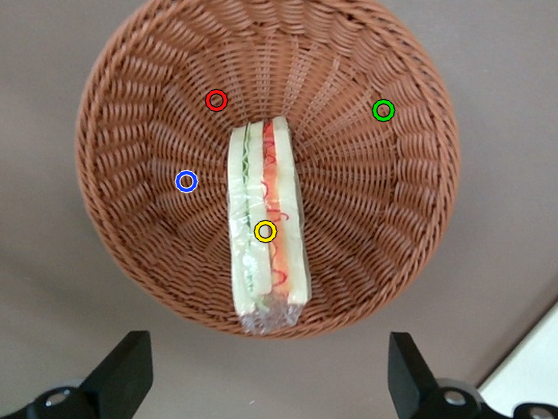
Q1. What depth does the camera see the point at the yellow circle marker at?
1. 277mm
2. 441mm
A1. 1

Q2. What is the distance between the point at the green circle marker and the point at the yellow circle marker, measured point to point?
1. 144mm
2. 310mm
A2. 1

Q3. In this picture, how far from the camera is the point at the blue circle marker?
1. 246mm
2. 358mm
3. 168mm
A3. 2

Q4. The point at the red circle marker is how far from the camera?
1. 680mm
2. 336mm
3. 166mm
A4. 2

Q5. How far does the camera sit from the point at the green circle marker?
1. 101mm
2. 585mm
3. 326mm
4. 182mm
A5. 3

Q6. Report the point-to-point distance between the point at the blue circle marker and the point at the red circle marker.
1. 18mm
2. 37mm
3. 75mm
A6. 3

